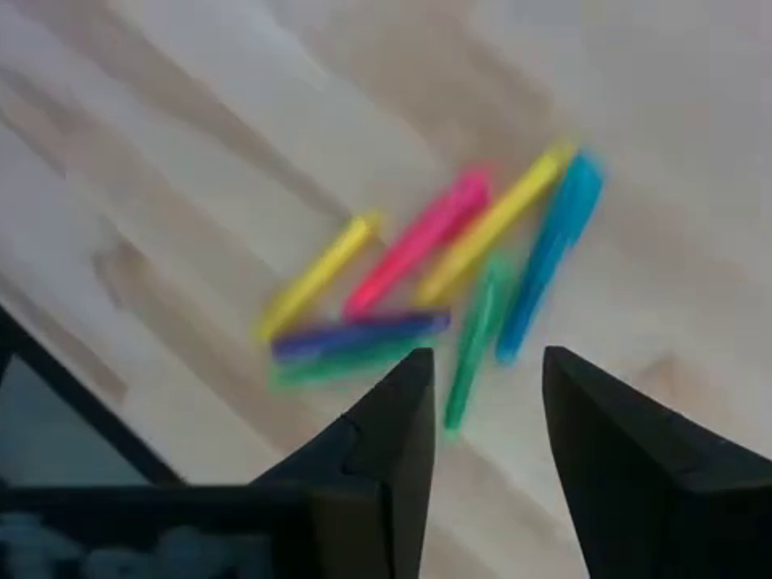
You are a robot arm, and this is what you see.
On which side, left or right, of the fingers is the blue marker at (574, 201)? right
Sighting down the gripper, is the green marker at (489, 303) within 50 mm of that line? yep
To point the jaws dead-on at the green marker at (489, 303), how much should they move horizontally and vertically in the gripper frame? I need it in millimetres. 5 mm right, 25 mm down
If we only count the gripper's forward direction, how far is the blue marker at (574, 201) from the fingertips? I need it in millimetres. 96 mm
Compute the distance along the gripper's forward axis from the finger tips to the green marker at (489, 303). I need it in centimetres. 10.0 cm
